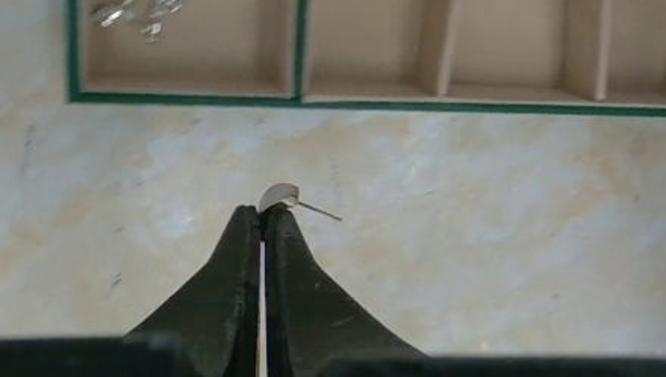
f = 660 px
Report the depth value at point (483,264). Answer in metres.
0.268 metres
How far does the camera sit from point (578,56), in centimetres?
22.8 centimetres
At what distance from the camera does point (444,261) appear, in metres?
0.262 metres
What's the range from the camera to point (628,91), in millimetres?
242 millimetres
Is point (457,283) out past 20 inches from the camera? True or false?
false
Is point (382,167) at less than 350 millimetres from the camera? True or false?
true
